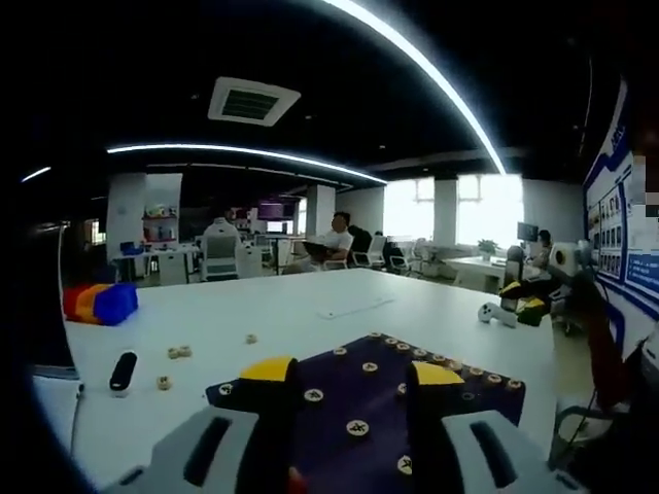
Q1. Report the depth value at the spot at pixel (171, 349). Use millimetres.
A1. 309 millimetres, roughly.

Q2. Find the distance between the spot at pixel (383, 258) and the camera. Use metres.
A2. The camera is 4.063 metres from the spot at pixel (383, 258).

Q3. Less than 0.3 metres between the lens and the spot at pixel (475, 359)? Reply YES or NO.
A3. NO

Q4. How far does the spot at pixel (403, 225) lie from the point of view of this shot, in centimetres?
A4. Its depth is about 558.5 centimetres.

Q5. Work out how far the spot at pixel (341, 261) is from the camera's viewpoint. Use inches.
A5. Roughly 102.8 inches from the viewpoint.

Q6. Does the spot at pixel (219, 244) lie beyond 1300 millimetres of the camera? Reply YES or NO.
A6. YES

